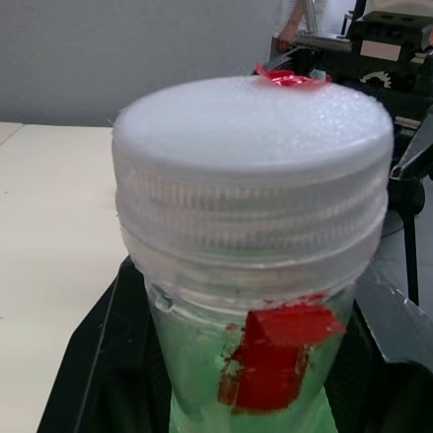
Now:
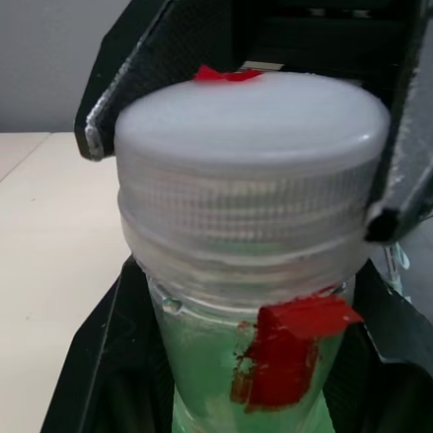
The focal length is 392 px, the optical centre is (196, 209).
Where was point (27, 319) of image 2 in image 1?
out of view
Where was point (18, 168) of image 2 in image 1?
out of view
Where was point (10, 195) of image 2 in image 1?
out of view
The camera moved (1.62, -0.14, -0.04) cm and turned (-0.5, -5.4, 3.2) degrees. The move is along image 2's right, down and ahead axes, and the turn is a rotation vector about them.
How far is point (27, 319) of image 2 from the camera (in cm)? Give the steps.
In image 1: out of view, so can't triangulate
Depth ≈ 28.2 cm
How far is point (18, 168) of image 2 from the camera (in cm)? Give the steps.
In image 1: out of view, so can't triangulate
Depth ≈ 51.2 cm
